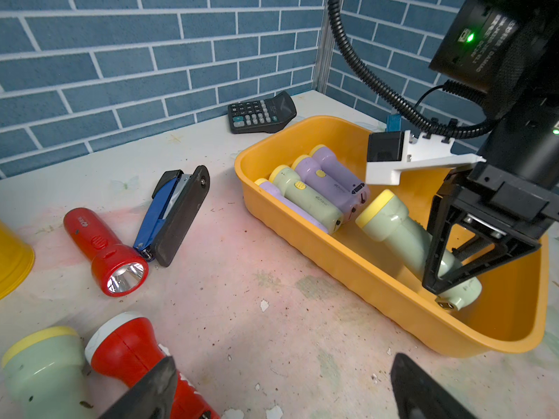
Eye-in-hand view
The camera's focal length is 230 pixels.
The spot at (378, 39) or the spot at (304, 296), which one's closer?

The spot at (304, 296)

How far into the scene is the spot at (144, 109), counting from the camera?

Around 47.9 cm

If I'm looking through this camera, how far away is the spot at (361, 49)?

Around 65.2 cm

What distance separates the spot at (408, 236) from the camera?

Around 22.6 cm

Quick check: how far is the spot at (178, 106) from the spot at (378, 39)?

Around 51.4 cm

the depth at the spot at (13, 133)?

Around 37.6 cm

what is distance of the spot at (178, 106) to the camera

Around 51.8 cm

